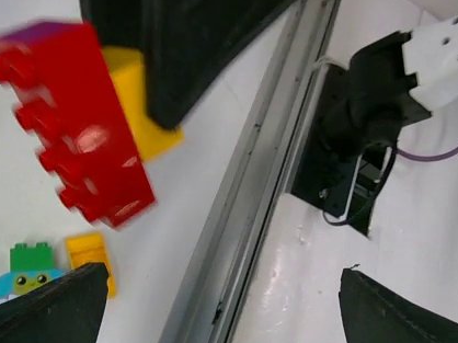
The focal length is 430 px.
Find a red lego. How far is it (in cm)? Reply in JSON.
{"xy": [52, 60], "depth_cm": 11.1}
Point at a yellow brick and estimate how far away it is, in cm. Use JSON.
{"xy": [153, 141], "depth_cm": 14.6}
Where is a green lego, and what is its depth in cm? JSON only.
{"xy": [24, 258], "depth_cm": 34.5}
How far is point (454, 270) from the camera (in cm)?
56.8
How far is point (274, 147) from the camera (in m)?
0.519
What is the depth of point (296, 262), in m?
0.470
